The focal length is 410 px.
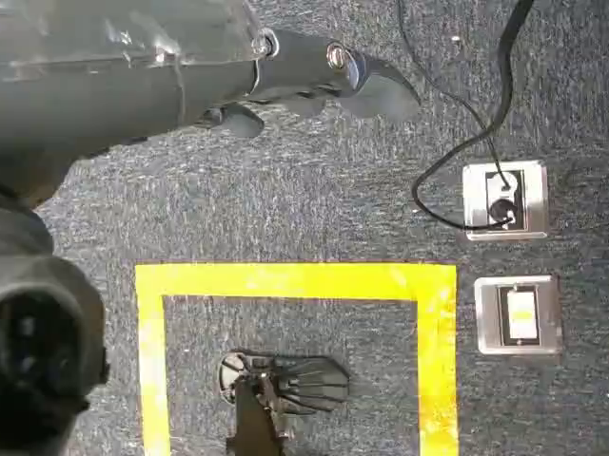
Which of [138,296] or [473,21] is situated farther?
[138,296]

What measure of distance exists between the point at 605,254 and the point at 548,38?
0.253 meters

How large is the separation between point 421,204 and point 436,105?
12.1cm

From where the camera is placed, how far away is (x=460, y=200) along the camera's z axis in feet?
1.648

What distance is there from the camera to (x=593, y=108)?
1.480ft

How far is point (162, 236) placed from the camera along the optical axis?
2.078 feet

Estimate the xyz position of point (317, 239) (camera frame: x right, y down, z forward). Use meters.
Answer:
(0.018, 0.016, 0.561)

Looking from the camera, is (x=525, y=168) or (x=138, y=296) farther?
(x=138, y=296)

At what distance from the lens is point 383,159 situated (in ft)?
1.722

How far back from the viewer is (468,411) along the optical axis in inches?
20.55

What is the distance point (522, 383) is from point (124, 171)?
24.88 inches

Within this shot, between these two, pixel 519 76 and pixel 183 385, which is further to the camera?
pixel 183 385

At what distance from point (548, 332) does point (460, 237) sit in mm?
152

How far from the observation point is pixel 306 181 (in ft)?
1.829

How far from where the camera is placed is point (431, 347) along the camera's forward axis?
0.529 m

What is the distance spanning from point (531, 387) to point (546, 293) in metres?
0.119

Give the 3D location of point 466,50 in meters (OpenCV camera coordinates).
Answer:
(0.192, -0.210, 0.484)

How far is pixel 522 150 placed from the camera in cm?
47.6

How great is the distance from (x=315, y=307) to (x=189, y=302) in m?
0.198

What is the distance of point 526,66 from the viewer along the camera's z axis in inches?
18.36

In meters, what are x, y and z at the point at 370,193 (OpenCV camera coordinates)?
(0.085, -0.045, 0.534)
